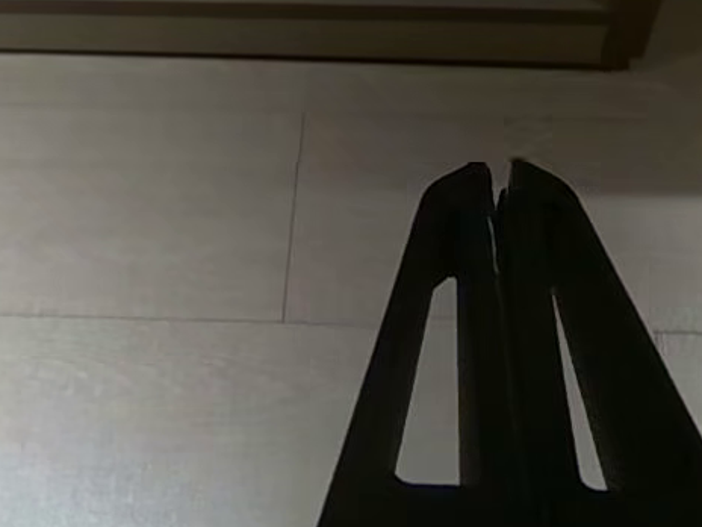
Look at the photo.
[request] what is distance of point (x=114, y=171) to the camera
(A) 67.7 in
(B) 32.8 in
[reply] B
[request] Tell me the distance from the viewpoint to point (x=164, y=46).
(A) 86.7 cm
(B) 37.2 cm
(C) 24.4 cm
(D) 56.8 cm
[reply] A
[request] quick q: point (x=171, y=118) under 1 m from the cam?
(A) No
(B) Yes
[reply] B
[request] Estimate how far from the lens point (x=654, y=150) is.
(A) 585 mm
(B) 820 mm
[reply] B
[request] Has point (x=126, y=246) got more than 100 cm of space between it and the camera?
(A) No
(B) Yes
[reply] A
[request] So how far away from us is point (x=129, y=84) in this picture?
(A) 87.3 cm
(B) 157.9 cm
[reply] A
